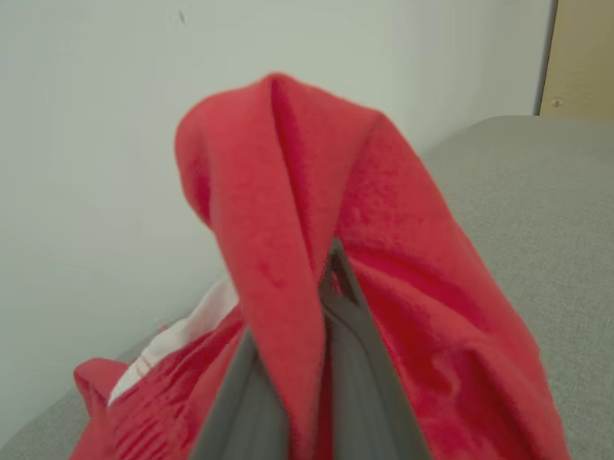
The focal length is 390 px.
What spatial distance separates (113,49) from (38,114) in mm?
73

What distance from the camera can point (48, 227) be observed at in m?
0.29

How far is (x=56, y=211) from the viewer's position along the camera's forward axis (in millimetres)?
292

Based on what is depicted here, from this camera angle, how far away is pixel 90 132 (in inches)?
11.52

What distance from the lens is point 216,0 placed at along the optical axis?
0.33 meters

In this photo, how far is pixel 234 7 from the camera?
13.37 inches

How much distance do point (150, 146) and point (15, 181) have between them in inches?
4.09

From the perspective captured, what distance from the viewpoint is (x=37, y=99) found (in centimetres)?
26.1

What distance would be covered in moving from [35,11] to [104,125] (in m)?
0.09

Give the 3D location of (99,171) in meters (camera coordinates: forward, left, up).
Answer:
(0.306, 0.167, 0.048)

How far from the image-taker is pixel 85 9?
262 millimetres

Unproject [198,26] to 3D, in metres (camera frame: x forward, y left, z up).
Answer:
(0.324, 0.091, 0.172)

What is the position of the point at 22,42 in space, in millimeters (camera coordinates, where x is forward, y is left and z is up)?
(243, 186, 123)

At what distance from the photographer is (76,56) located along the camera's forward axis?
0.884 feet

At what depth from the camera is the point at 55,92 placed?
0.27m

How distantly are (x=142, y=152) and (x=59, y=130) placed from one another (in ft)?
0.21
